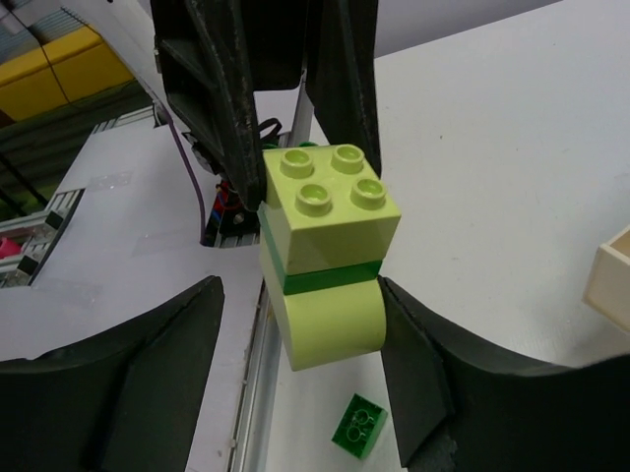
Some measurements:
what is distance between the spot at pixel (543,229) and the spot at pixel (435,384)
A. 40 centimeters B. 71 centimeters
A
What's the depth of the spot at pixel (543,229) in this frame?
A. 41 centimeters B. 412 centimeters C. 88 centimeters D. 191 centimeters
A
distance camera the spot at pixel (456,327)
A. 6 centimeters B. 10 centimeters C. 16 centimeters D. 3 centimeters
B
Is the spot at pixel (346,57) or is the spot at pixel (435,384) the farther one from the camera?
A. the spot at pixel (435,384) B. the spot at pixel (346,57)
B
